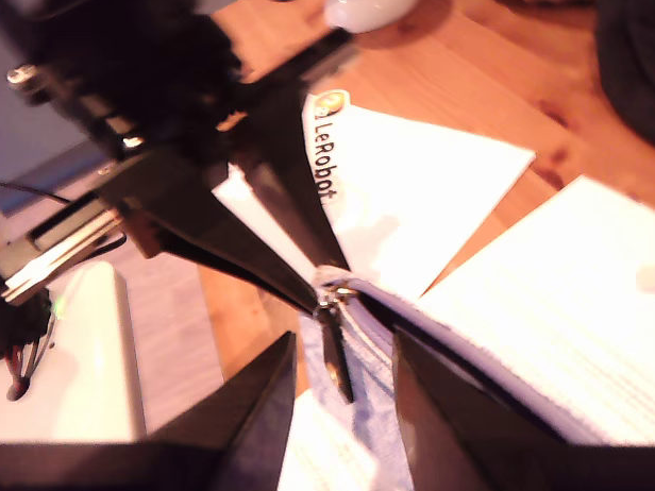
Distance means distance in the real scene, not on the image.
the spot at (x=250, y=222) ↔ the spot at (x=599, y=402) distance	300mm.
the spot at (x=557, y=256) ↔ the spot at (x=472, y=294) distance	60mm.
the spot at (x=106, y=144) ↔ the spot at (x=632, y=234) distance	304mm.
camera-to-spot at (x=309, y=297) distance	188mm.
